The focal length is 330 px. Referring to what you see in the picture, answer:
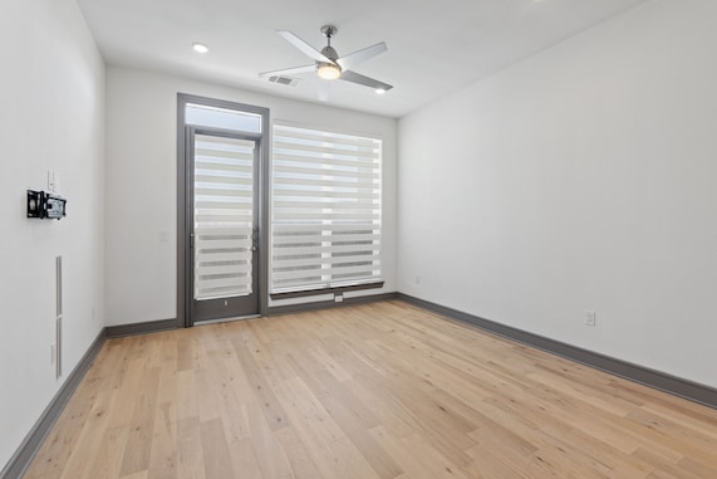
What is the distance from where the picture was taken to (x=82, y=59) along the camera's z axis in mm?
2852

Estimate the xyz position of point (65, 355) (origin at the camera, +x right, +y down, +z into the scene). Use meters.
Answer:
(-2.10, 0.83, 2.50)

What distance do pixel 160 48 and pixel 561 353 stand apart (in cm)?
494

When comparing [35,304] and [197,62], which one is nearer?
[35,304]

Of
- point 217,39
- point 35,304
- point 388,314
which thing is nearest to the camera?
point 35,304

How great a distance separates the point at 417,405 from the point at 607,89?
304 centimetres

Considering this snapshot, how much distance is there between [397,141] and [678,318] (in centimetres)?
422

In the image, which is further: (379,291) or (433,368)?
(379,291)

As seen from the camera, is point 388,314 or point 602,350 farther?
point 388,314

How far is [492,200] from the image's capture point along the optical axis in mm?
3823

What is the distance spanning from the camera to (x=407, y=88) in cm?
423

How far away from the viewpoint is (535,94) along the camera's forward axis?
333 cm

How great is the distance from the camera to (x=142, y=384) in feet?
8.86

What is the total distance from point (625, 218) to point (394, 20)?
2562mm

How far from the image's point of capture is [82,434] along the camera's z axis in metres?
2.08

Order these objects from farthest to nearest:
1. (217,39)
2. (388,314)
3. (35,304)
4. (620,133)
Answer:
(388,314) → (217,39) → (620,133) → (35,304)

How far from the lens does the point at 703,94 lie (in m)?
2.23

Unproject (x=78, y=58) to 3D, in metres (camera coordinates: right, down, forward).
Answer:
(-2.25, -1.46, 2.75)

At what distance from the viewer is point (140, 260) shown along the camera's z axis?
391 centimetres

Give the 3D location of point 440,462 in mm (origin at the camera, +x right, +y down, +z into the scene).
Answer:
(438, 1176, 1755)

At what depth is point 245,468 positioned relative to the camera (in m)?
1.75

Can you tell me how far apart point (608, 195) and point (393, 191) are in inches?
126

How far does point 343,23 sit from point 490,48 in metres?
1.49
